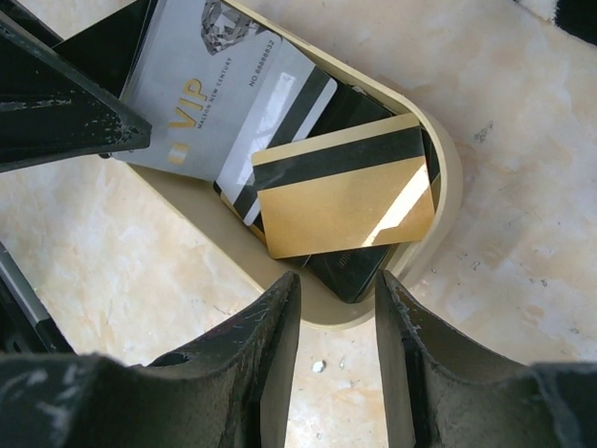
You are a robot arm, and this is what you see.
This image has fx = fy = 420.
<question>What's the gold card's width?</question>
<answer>Roughly 0.053 m.</answer>
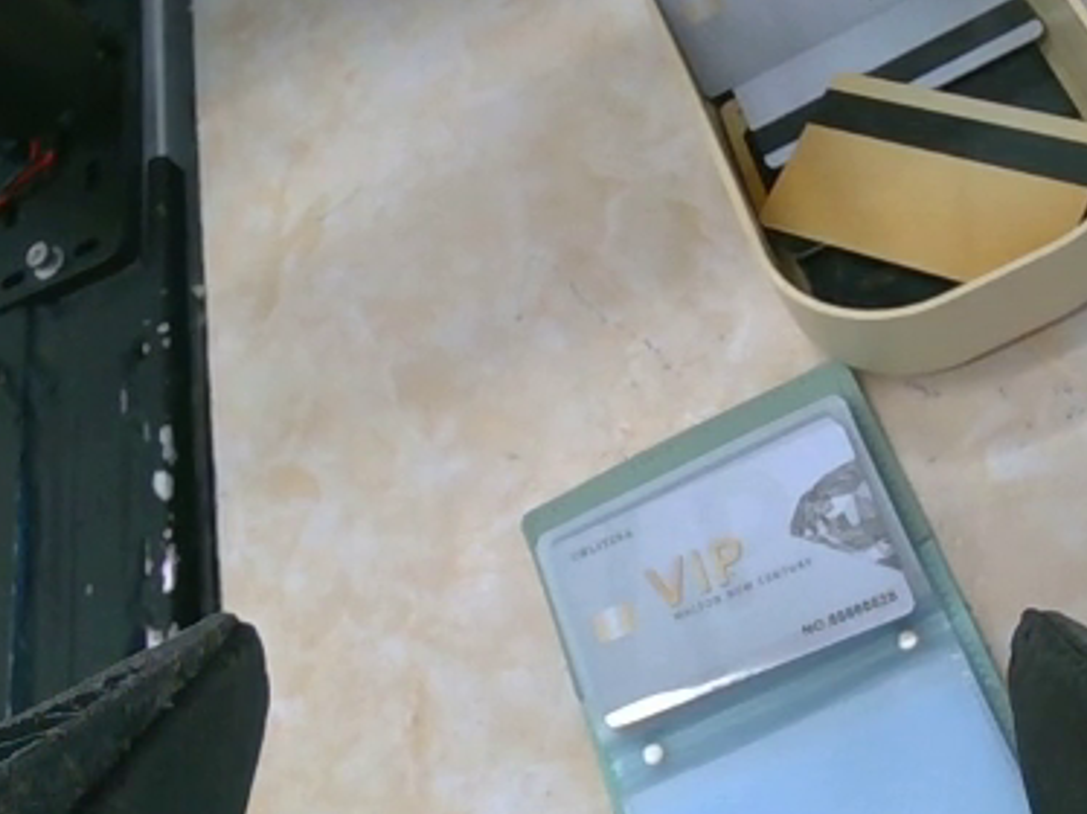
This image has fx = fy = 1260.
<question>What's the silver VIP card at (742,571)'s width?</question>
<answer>Roughly 0.058 m.</answer>
